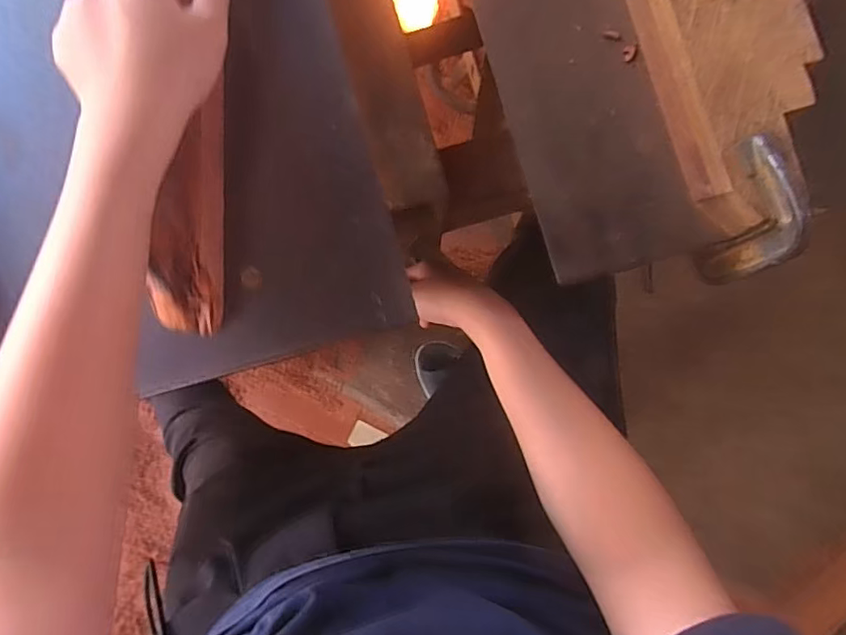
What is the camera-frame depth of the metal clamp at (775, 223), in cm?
41.3
